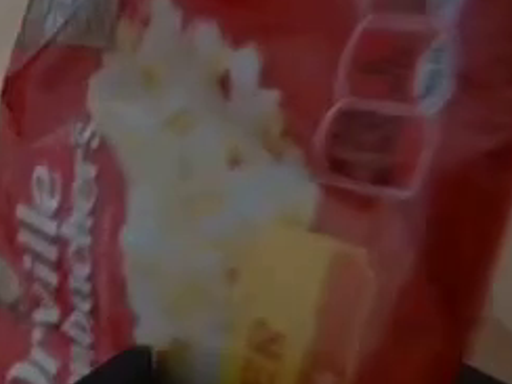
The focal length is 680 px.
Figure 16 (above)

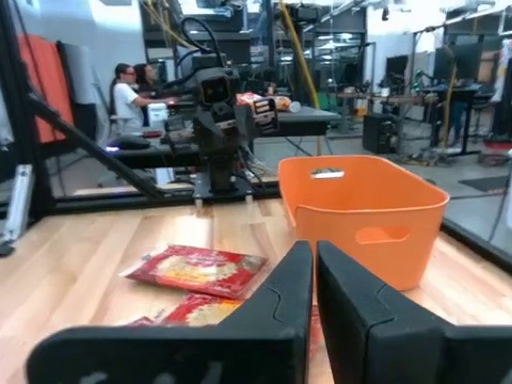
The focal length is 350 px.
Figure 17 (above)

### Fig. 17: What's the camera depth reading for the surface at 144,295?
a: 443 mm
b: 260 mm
a

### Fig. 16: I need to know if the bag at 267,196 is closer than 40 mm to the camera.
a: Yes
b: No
b

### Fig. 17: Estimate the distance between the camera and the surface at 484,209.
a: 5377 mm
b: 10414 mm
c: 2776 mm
c

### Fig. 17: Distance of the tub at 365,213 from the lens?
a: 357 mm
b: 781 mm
a

